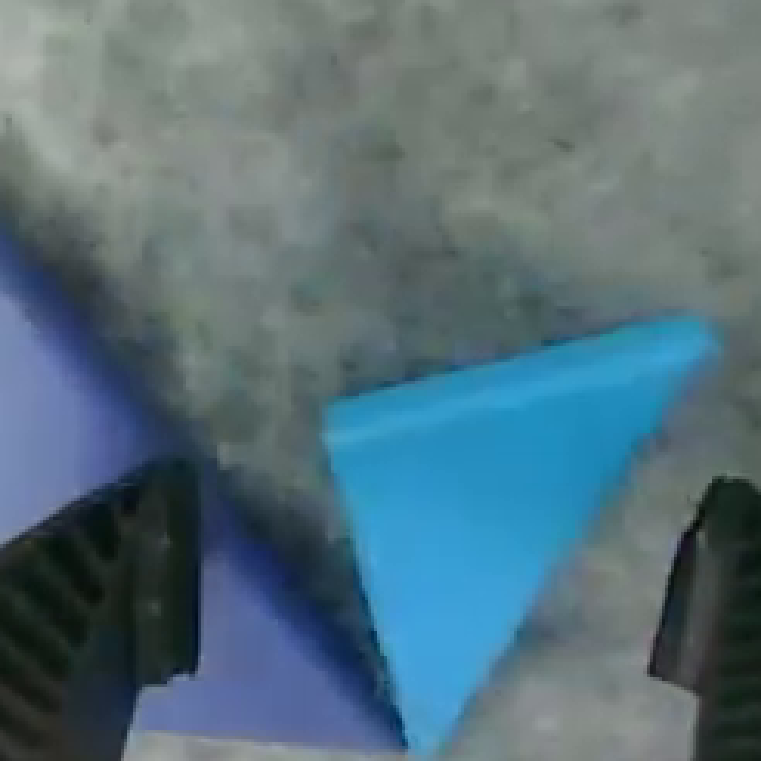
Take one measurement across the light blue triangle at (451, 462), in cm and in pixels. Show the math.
True span ~ 2.3 cm
Edge pixels: (355, 396), (571, 546)
Apparent span = sqrt((571 - 355)**2 + (546 - 396)**2) = 263 px
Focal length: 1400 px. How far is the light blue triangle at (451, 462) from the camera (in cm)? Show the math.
Distance = focal length * true span / apparent span = 1400 * 2.3 / 263 = 12.2 cm
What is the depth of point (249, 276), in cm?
12.7
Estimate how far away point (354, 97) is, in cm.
12.2
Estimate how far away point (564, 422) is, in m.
0.118
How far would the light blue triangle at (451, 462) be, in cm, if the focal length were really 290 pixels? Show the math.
Distance = focal length * true span / apparent span = 290 * 2.3 / 263 = 2.5 cm
